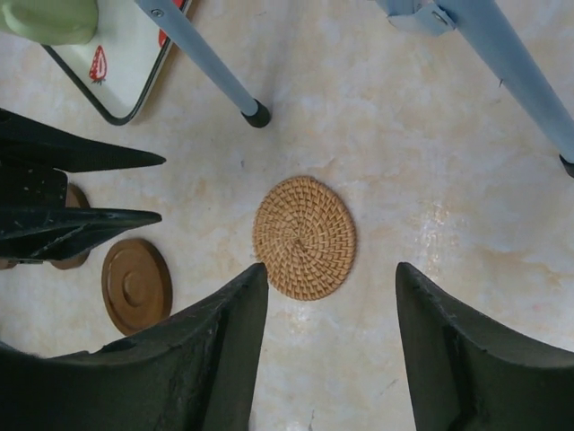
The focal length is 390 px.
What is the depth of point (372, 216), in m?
0.291
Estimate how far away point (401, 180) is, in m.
0.279
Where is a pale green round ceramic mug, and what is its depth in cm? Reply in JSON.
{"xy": [49, 21], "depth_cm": 38.5}
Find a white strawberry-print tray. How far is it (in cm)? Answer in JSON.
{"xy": [113, 65], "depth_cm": 42.9}
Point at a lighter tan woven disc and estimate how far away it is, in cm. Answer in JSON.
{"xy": [303, 229], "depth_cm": 31.3}
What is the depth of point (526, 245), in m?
0.242
